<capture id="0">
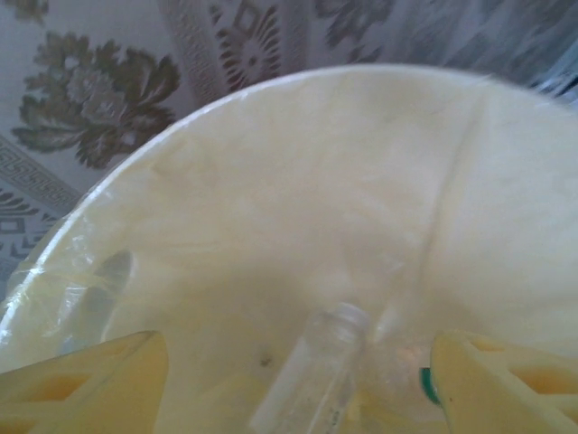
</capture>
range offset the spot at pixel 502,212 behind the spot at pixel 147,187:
0.054 metres.
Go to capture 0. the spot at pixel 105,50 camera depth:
0.127 metres.
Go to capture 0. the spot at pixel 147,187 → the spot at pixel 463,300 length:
0.224 metres.
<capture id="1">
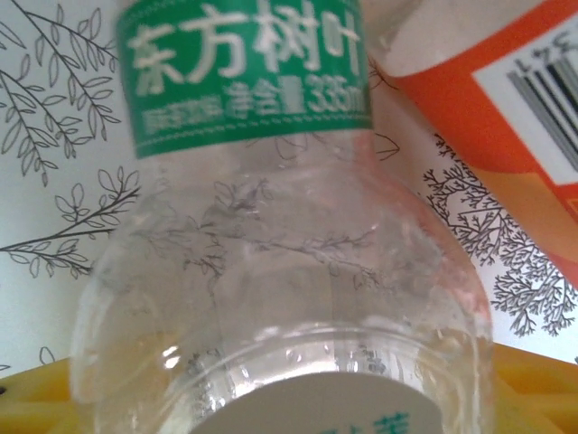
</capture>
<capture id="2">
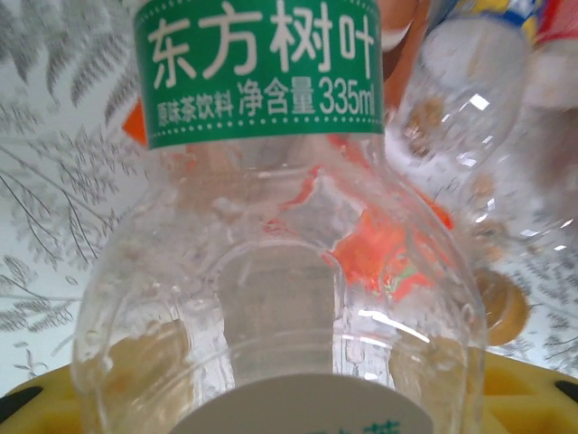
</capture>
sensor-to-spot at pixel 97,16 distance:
0.189 metres.
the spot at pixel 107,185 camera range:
0.183 metres.
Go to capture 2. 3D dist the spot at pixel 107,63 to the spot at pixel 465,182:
0.226 metres.
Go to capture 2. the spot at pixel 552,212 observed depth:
0.246 metres.
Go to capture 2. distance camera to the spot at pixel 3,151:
0.173 metres.
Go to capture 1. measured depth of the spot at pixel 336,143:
0.090 metres.
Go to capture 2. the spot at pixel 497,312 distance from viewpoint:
0.181 metres.
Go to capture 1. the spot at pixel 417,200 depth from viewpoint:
0.098 metres.
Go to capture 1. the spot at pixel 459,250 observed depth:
0.102 metres.
